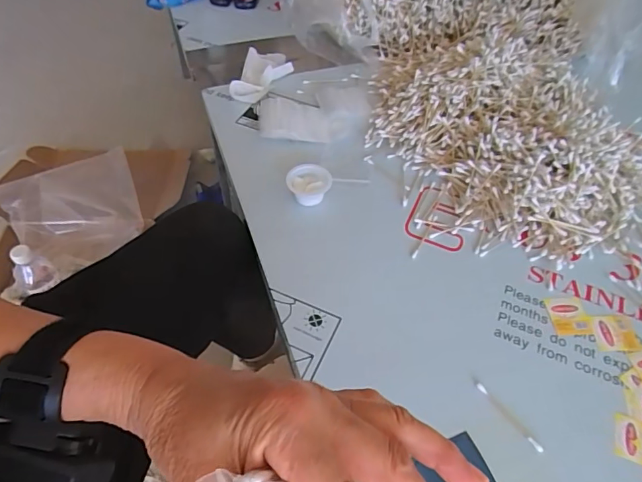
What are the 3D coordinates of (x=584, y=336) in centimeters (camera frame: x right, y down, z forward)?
(27.0, 9.7, 45.8)

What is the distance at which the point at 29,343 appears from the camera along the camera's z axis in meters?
0.23

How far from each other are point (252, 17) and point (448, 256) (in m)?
0.62

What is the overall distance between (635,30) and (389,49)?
0.34 m

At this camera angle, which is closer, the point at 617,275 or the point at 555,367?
the point at 555,367

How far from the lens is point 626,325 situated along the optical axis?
46.7 cm

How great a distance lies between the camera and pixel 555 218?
1.730 ft

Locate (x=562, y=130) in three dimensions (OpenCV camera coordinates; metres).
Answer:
(0.292, -0.133, 0.541)

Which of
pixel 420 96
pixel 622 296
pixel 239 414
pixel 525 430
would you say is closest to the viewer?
pixel 239 414

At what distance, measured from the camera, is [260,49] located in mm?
759

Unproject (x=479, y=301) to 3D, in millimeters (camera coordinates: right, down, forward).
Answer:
(169, 64, 477)

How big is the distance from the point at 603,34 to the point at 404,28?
0.29m

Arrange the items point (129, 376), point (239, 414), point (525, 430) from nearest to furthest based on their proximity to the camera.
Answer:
point (239, 414), point (129, 376), point (525, 430)

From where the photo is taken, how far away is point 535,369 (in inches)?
17.17

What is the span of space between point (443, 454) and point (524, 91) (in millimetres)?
555

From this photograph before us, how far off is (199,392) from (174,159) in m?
1.12

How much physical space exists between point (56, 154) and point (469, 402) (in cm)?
120.8

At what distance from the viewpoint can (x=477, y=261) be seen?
0.51 m

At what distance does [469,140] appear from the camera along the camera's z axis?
23.10 inches

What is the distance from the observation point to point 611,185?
0.54 metres

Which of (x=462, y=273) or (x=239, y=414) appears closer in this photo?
(x=239, y=414)

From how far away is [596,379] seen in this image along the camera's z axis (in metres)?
0.43

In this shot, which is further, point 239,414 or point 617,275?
point 617,275
